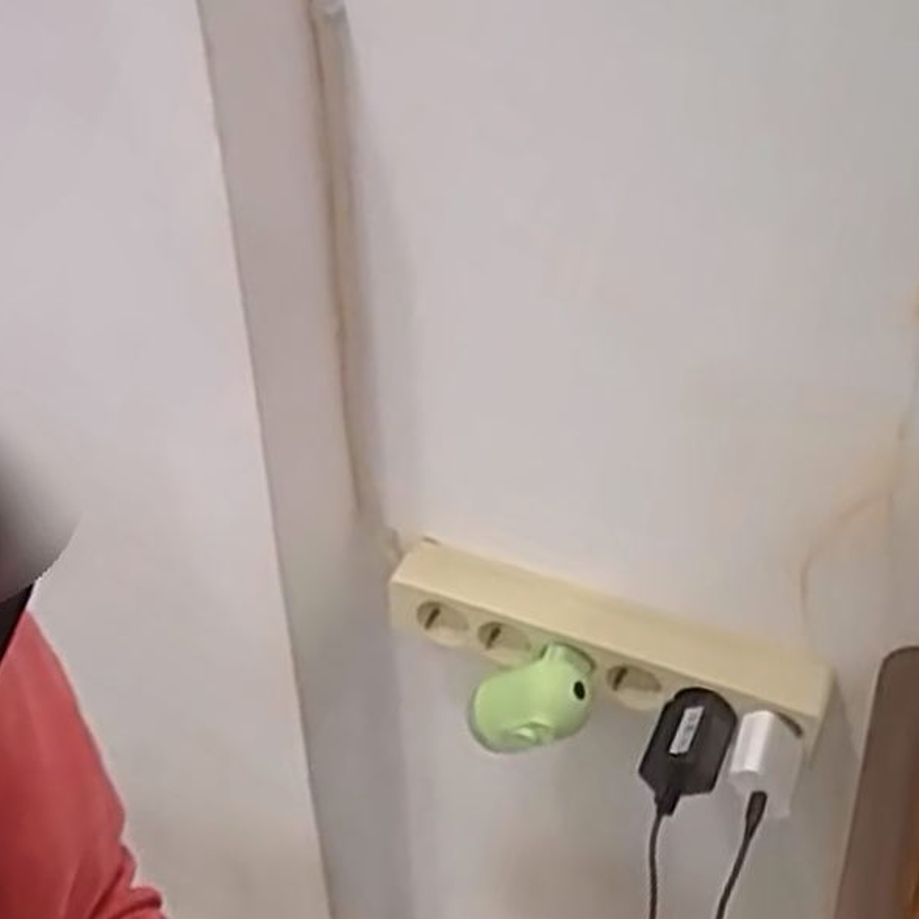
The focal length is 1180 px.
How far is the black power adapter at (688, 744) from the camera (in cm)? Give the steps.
Endpoints: (711, 691), (661, 816)
True size ≈ 8.1 cm
Size in pixels = √((711 − 661)² + (816 − 691)²) = 135 px
Depth = focal length × true size ÷ size in pixels = 1180 × 8.1 ÷ 135 = 70.8 cm
